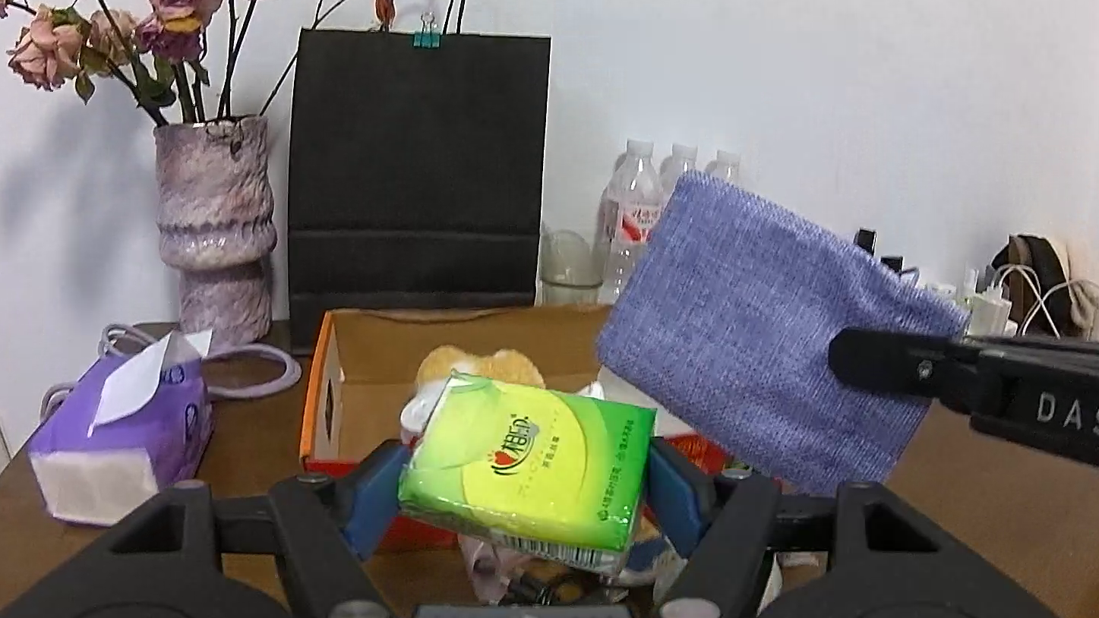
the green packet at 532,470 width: 5.8 cm
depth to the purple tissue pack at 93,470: 26.0 cm
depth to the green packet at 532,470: 13.8 cm
